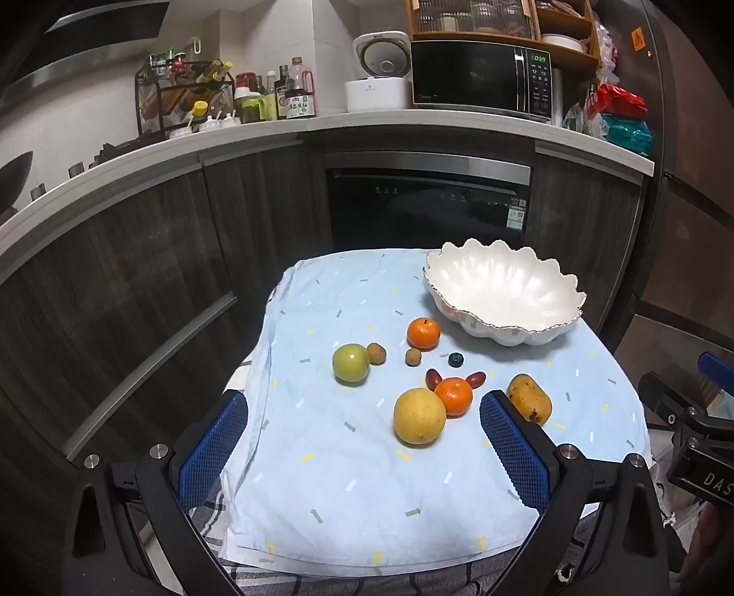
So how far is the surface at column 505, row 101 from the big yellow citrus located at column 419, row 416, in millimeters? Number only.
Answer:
864
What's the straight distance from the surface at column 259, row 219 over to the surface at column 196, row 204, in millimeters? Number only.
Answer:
201
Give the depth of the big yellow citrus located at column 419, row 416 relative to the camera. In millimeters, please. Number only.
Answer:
248
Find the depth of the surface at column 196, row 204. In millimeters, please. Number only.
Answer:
483
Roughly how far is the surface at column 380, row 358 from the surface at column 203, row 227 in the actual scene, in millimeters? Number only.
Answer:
466
